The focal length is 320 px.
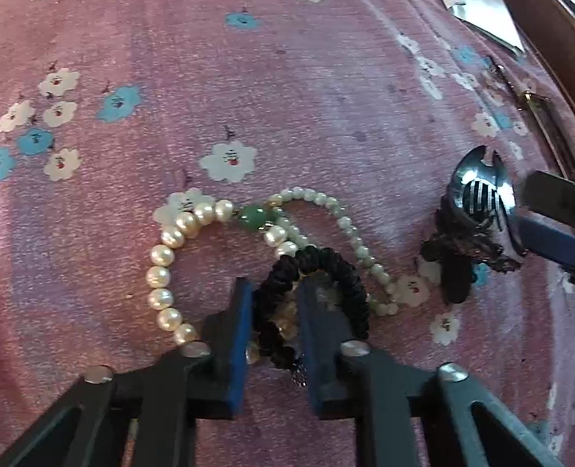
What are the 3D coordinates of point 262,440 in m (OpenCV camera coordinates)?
(-0.010, 0.088, 0.115)

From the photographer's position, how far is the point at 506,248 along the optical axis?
0.126 meters

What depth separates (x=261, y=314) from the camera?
0.121 m

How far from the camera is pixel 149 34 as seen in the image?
164 mm

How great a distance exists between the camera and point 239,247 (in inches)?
5.46

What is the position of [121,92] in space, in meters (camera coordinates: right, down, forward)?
(-0.091, -0.076, 0.147)

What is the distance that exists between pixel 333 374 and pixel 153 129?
0.450 ft

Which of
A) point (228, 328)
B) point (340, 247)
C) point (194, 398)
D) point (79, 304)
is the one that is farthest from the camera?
point (340, 247)

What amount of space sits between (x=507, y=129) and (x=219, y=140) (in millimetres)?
237

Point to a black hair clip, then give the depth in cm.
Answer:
(476, 195), 14.4 cm

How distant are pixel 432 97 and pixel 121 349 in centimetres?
24.3

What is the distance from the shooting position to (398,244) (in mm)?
157

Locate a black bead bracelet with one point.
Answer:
(330,263)

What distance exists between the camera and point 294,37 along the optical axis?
0.617 feet

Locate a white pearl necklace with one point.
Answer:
[160, 273]

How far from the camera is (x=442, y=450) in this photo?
52 mm

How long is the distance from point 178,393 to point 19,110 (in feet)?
0.595

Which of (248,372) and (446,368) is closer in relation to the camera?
(446,368)

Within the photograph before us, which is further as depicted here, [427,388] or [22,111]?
[22,111]

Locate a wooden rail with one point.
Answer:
[554,28]

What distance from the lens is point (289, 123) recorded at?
164 millimetres
